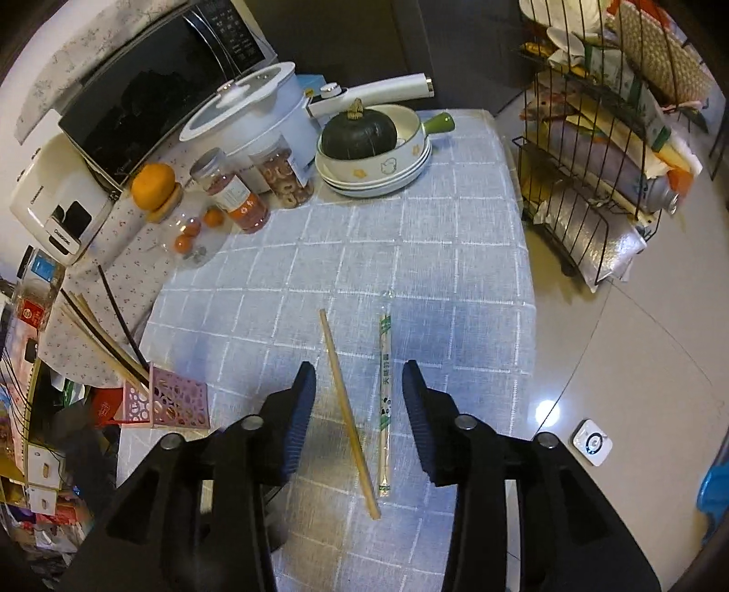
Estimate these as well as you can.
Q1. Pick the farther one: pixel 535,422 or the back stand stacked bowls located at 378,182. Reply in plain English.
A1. From the camera's viewpoint, the farther of pixel 535,422 and the back stand stacked bowls located at 378,182 is pixel 535,422.

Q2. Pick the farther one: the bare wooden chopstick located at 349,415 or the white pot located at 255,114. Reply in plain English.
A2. From the camera's viewpoint, the farther of the bare wooden chopstick located at 349,415 and the white pot located at 255,114 is the white pot.

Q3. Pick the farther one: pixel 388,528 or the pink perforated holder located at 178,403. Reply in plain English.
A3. From the camera's viewpoint, the farther of pixel 388,528 and the pink perforated holder located at 178,403 is the pink perforated holder located at 178,403.

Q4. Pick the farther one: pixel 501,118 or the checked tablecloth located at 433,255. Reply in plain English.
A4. From the camera's viewpoint, the farther of pixel 501,118 and the checked tablecloth located at 433,255 is pixel 501,118.

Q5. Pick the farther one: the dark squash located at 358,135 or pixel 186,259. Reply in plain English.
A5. From the camera's viewpoint, the farther of the dark squash located at 358,135 and pixel 186,259 is pixel 186,259.

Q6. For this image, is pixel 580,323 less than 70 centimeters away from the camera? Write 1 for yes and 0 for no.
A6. 1

